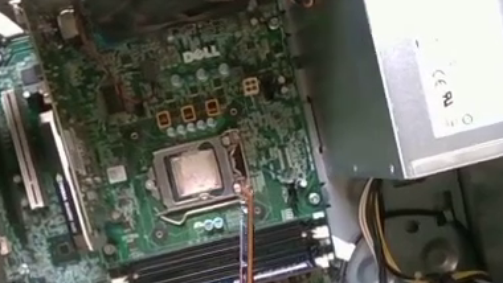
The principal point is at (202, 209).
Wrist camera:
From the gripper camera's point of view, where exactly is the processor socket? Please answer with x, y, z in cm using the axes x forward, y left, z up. 38.3, 0.4, 2.6
